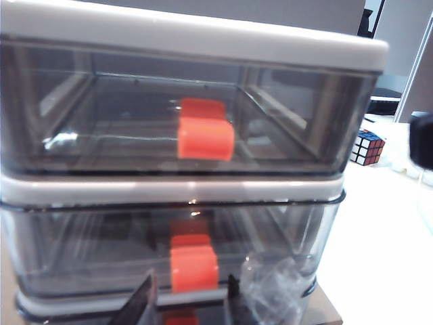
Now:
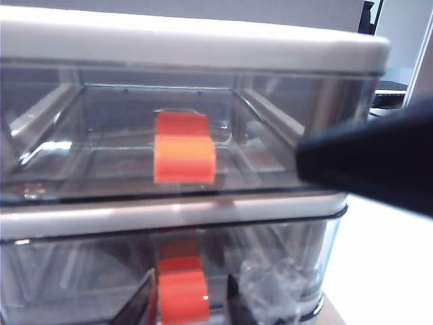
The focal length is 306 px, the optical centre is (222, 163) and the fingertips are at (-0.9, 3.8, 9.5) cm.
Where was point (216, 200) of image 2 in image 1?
[227, 180]
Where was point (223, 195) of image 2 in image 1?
[234, 176]
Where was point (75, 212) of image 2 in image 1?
[96, 183]
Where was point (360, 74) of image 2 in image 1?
[362, 72]
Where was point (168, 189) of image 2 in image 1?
[182, 167]
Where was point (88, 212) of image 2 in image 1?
[109, 185]
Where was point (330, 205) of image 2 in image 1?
[329, 191]
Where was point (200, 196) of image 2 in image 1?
[212, 176]
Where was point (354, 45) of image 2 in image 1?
[356, 45]
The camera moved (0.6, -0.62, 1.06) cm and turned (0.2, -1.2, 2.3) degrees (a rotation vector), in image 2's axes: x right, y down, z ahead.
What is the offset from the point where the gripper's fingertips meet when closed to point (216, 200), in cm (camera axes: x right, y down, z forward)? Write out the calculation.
In image 1: (227, 180)
Lens distortion: small
Without the rotation = (227, 180) rotated by (-0.2, 1.2, -2.3) degrees = (234, 181)
Parallax in y = 181 - 200 = -19 px
Pixels from centre = 181 - 163 = 18 px
Depth = (focal length * move down - pixels from centre * move ahead) / parallax = (306 * (-0.62) - 18 * 1.06) / (-19) = (-189.72 - 19.08) / (-19) = -208.8 / (-19) = 11.0 cm
Right of the camera = (x - centre x) * depth / focal length = (216 - 222) * 11.0 / 306 = -0.2 cm
Down from the camera = (y - centre y) * depth / focal length = (200 - 163) * 11.0 / 306 = 1.3 cm
From the fingertips = (right, down, depth) - fingertips = (-0.2, 1.3, 11.0) - (-0.9, 3.8, 9.5) = (0.7, -2.5, 1.5) cm
Is that point where the fingertips would close? no
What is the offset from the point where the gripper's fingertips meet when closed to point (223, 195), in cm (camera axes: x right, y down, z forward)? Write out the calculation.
In image 1: (234, 176)
Lens distortion: small
Without the rotation = (234, 176) rotated by (-0.2, 1.2, -2.3) degrees = (241, 176)
Parallax in y = 176 - 195 = -19 px
Pixels from centre = 176 - 163 = 13 px
Depth = (focal length * move down - pixels from centre * move ahead) / parallax = (306 * (-0.62) - 13 * 1.06) / (-19) = (-189.72 - 13.78) / (-19) = -203.5 / (-19) = 10.7 cm
Right of the camera = (x - centre x) * depth / focal length = (223 - 222) * 10.7 / 306 = 0.0 cm
Down from the camera = (y - centre y) * depth / focal length = (195 - 163) * 10.7 / 306 = 1.1 cm
From the fingertips = (right, down, depth) - fingertips = (0.0, 1.1, 10.7) - (-0.9, 3.8, 9.5) = (0.9, -2.7, 1.2) cm
Is that point where the fingertips would close? no
